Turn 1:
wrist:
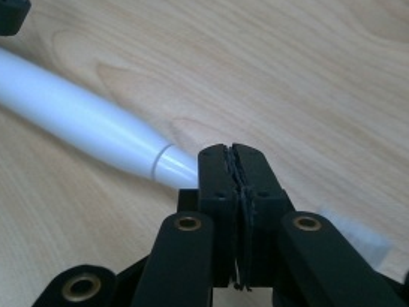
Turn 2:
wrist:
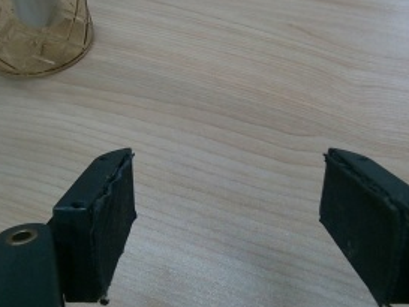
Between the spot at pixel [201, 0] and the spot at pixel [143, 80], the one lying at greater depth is the spot at pixel [201, 0].
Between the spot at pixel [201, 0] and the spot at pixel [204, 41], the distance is 5.0 centimeters.
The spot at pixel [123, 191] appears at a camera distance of 8.9 centimeters.
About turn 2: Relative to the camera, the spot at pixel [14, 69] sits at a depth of 19.5 centimeters.
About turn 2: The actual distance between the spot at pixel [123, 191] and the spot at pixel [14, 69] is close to 15.4 centimeters.
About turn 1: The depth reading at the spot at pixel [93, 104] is 13.8 centimeters.
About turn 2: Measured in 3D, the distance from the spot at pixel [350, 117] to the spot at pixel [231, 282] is 11.1 centimeters.
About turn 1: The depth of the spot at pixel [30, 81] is 14.6 centimeters.
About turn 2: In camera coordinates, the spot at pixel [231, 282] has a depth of 13.0 centimeters.
